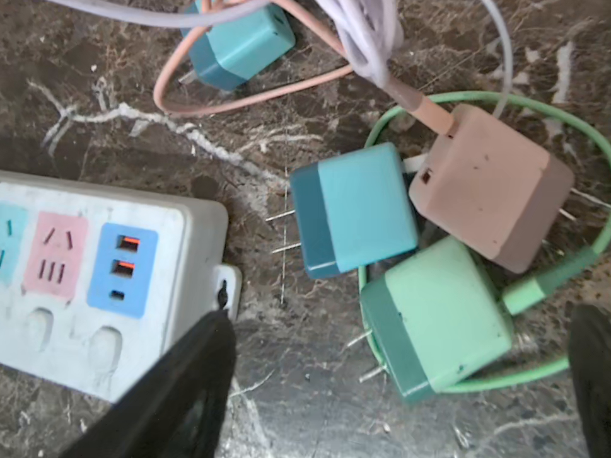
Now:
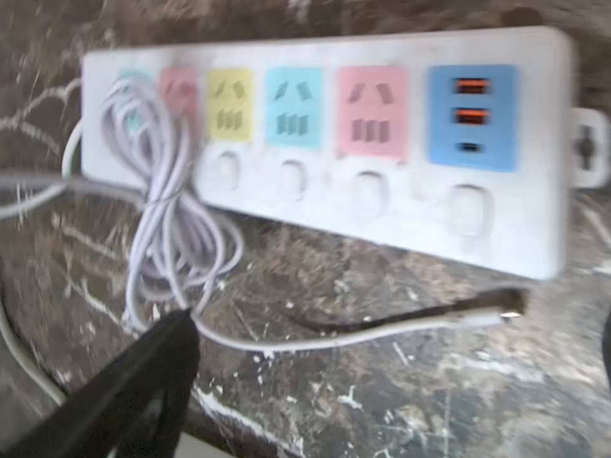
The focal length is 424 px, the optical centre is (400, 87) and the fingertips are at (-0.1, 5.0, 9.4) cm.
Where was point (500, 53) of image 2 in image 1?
[150, 220]
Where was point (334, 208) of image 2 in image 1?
[7, 341]
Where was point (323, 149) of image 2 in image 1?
[12, 284]
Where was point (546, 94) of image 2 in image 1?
[171, 258]
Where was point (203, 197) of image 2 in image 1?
out of view
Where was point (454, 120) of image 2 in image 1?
[112, 270]
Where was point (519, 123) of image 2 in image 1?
[151, 279]
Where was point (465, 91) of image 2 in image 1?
[124, 246]
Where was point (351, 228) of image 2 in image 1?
[17, 361]
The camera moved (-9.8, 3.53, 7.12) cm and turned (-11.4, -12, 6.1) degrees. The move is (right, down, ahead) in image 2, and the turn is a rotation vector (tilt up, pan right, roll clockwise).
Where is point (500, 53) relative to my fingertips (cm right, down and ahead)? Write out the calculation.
Same point in image 1: (150, 220)
Lens distortion: small
Without the rotation = (150, 220) rotated by (11.4, 12, -6.1) degrees = (275, 142)
Disparity in x = 275 − 500 = -225 px
Pixels from centre = 275 − 400 = -125 px
Depth = (focal length × move right − pixels from centre × move ahead) / disparity = (424 × (-9.8) − (-125) × 7.12) / (-225) = (-4155.2 − (-890)) / (-225) = -3265.2 / (-225) = 14.5 cm
Right of the camera = (x − centre x) × depth / focal length = (500 − 400) × 14.5 / 424 = 3.4 cm
Down from the camera = (y − centre y) × depth / focal length = (53 − 87) × 14.5 / 424 = -1.2 cm
Offset = (right, down, depth) − fingertips = (3.4, -1.2, 14.5) − (-0.1, 5.0, 9.4) = (3.5, -6.2, 5.1) cm
Between the fingers? no
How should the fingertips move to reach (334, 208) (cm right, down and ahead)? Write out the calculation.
Same point in image 1: (7, 341)
Lens distortion: small
Without the rotation = (7, 341) rotated by (11.4, 12, -6.1) degrees = (189, 239)
Disparity in x = 189 − 334 = -145 px
Pixels from centre = 189 − 400 = -211 px
Depth = (focal length × move right − pixels from centre × move ahead) / disparity = (424 × (-9.8) − (-211) × 7.12) / (-145) = (-4155.2 − (-1502.32)) / (-145) = -2652.88 / (-145) = 18.3 cm
Right of the camera ≈ -2.9 cm
Down from the camera ≈ 4.9 cm
Offset = (right, down, depth) − fingertips = (-2.9, 4.9, 18.3) − (-0.1, 5.0, 9.4) = (-2.8, -0.1, 8.9) cm
Between the fingers? no
